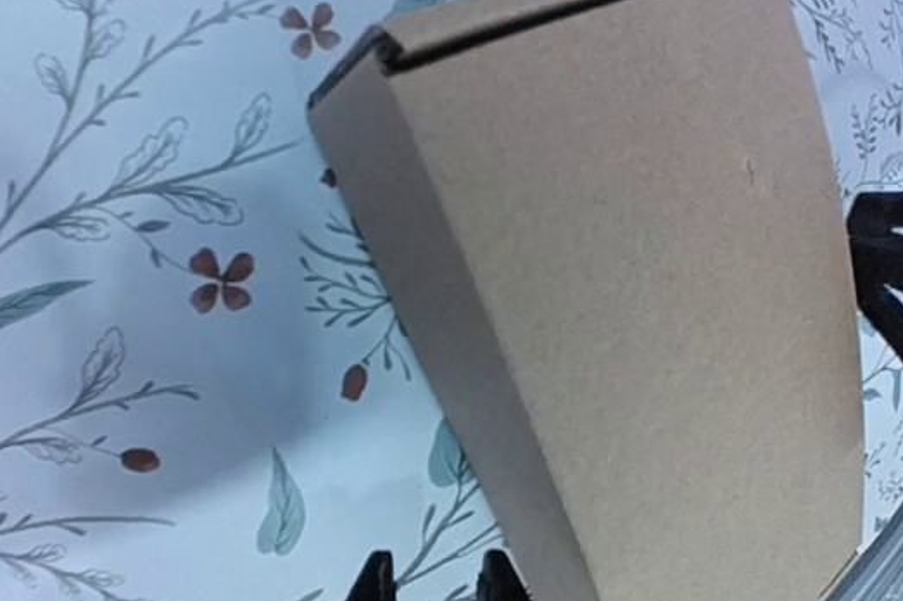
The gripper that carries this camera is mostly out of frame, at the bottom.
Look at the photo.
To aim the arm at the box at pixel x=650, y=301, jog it 3 cm to the right and 4 cm up.
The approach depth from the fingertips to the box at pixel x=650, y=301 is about 2 cm.
